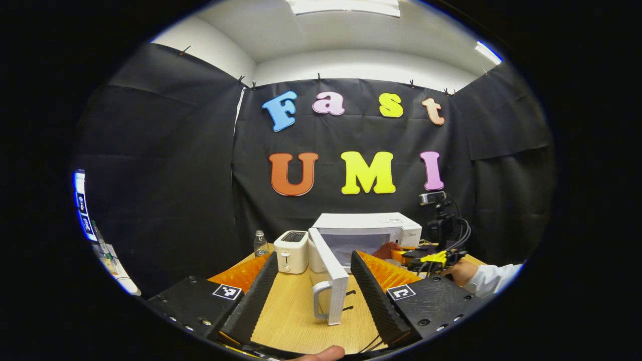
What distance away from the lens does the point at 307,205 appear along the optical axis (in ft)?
3.072

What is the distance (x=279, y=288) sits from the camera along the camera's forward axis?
42.4cm

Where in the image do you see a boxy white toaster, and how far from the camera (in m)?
(291,250), 0.526 m

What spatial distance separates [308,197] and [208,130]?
785mm

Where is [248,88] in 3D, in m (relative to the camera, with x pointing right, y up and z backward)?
(-0.581, 0.872, -1.014)

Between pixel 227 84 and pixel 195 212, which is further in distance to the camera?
pixel 227 84

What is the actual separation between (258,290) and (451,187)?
47.83 inches

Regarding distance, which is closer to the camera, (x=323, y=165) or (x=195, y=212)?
(x=195, y=212)

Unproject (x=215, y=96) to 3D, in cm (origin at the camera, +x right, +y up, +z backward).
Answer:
(-69.4, 65.2, -75.5)

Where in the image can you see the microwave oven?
(365, 234)

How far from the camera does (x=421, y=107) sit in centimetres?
92.4

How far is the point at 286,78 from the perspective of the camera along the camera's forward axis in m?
1.106

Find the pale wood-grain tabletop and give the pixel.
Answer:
(296,321)

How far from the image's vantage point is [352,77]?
3.429 feet

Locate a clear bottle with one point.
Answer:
(260, 243)

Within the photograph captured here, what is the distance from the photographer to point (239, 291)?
0.063 m

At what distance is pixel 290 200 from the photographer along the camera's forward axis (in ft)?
3.094

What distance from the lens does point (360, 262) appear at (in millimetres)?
118

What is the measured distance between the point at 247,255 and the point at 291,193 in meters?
0.602

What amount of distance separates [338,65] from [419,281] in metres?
1.640

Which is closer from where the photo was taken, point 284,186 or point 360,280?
point 360,280
